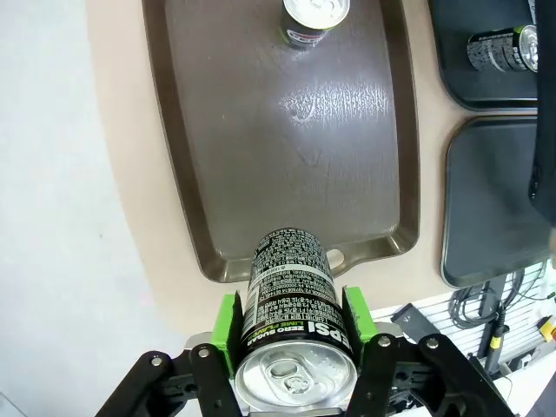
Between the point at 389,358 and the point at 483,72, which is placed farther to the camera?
the point at 483,72

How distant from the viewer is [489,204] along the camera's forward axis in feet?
1.312

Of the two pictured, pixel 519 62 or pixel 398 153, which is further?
pixel 398 153

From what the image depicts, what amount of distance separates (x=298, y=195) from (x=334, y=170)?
0.053m

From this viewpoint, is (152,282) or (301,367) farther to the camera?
(152,282)

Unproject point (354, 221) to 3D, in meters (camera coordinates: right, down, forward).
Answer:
(0.098, 0.011, 0.399)

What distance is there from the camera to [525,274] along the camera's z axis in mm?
635

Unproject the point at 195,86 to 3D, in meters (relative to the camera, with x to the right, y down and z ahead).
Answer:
(-0.094, -0.144, 0.330)

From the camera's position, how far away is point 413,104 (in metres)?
0.322

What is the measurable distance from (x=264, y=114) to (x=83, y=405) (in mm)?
1570

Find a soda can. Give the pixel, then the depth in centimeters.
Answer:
(291, 291), 13.1 centimeters

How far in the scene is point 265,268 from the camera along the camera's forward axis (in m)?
0.156

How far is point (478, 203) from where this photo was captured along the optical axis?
1.308 ft

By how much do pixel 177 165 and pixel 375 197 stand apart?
0.245 metres

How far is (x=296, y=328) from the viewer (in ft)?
0.356

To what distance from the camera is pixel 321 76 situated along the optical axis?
1.086 feet

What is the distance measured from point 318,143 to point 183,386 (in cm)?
31.1

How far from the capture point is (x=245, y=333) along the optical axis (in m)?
0.119
